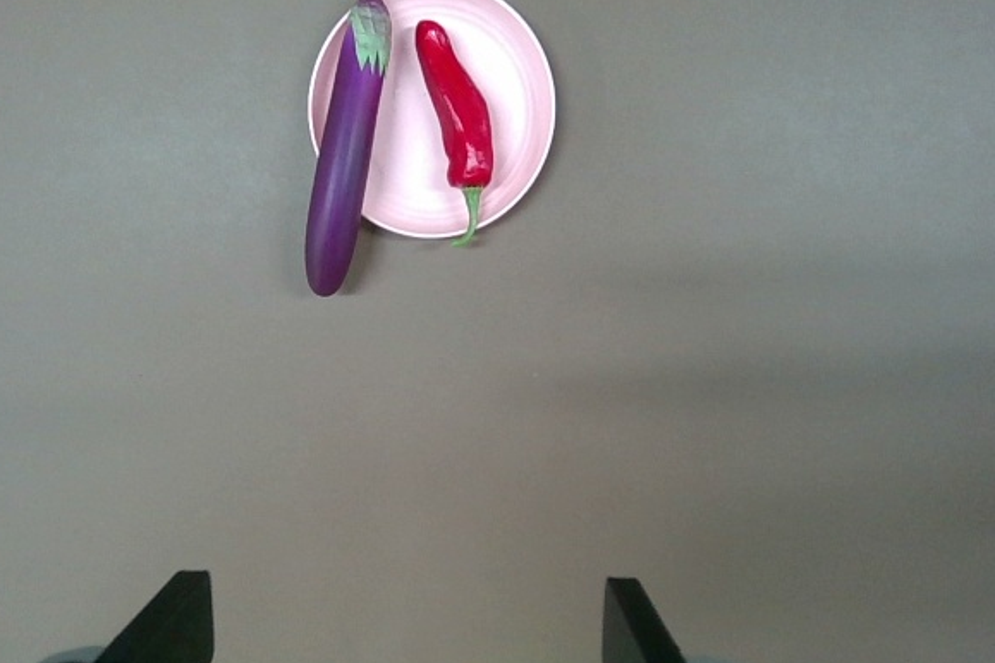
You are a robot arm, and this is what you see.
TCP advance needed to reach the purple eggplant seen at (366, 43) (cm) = 35
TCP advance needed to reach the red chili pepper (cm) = 37
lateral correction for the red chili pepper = right
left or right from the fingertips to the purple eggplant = left
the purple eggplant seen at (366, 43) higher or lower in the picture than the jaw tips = higher
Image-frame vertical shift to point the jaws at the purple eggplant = up
